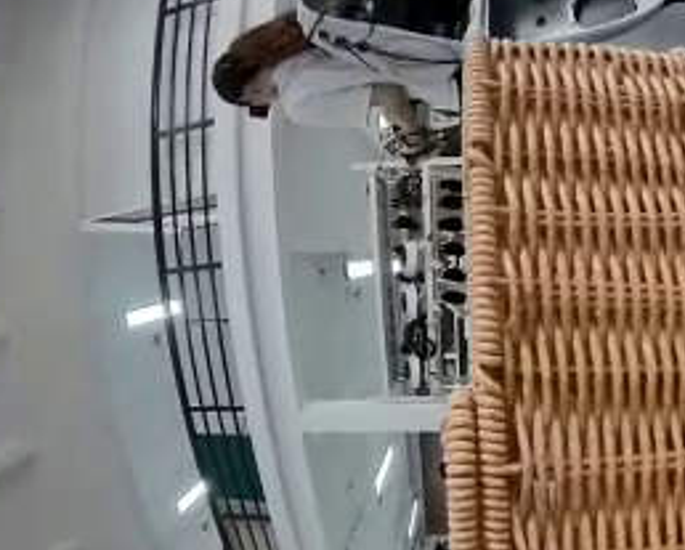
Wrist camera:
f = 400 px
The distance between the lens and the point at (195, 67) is 3.79 m.
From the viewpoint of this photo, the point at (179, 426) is 6.08 m away.
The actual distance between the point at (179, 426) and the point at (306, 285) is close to 3.62 m.
